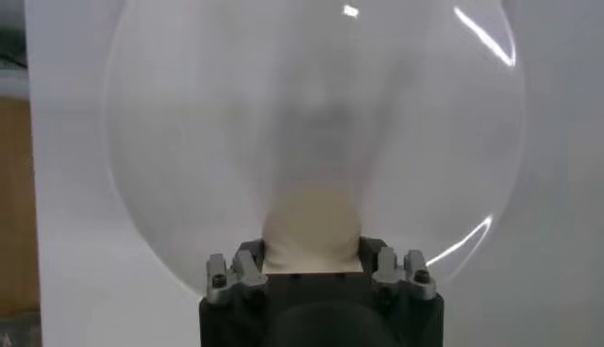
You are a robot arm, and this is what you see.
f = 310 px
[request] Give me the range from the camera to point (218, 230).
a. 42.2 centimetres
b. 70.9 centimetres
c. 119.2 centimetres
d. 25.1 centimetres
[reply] d
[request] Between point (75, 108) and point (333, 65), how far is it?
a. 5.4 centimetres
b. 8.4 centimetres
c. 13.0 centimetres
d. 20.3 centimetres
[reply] d
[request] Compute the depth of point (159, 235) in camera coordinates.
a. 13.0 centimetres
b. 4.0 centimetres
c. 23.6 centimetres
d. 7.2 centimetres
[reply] c
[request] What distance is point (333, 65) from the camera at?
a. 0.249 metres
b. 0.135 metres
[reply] a
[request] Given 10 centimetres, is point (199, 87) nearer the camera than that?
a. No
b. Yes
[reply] a
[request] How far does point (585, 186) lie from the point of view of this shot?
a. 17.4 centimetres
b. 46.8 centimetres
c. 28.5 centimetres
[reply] c
